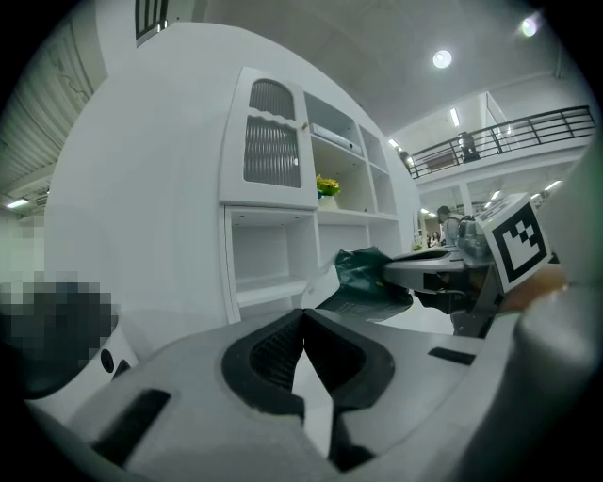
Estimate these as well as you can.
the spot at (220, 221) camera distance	320 millimetres
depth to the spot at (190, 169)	474 millimetres
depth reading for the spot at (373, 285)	156 millimetres
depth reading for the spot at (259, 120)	376 millimetres
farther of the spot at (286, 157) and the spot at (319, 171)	The spot at (319, 171)
